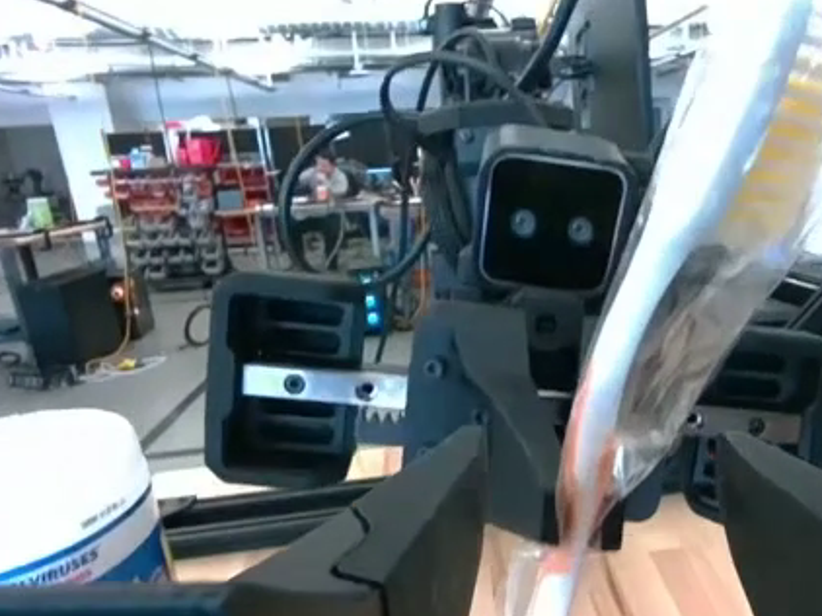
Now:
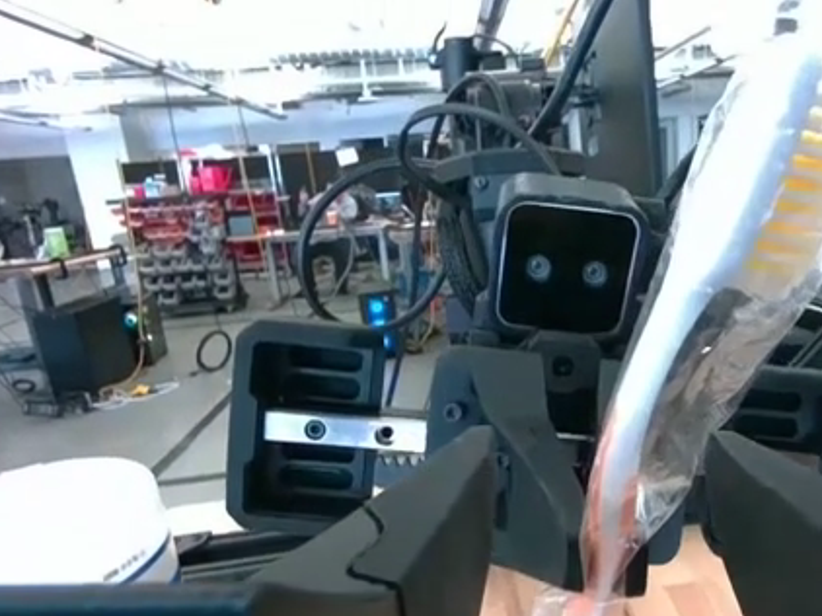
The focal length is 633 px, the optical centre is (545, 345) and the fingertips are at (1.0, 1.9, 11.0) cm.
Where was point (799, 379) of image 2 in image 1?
[783, 340]
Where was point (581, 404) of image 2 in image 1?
[563, 362]
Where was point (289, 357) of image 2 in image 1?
[267, 310]
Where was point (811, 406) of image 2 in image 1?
[794, 367]
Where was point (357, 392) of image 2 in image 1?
[337, 347]
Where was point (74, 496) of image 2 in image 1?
[54, 442]
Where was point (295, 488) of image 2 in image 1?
[275, 443]
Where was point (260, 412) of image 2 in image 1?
[238, 365]
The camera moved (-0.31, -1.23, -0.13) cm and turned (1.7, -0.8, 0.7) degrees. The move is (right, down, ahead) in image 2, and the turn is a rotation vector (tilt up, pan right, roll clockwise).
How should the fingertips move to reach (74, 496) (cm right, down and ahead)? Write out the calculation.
In image 1: (54, 442)
Lens distortion: small
Without the rotation = (54, 442) rotated by (-1.7, 0.8, -0.7) degrees = (67, 466)
Disparity in y = 466 - 496 = -30 px
Pixels from centre = 466 - 345 = 121 px
Depth = (focal length · move down - pixels from centre · move ahead) / disparity = (633 · (-1.23) - 121 · (-0.13)) / (-30) = (-778.59 - (-15.73)) / (-30) = -762.86 / (-30) = 25.4 cm
Right of the camera ≈ -19.2 cm
Down from the camera ≈ 6.1 cm
Offset = (right, down, depth) - fingertips = (-19.2, 6.1, 25.4) - (1.0, 1.9, 11.0) = (-20.2, 4.2, 14.4) cm
Between the fingers? no
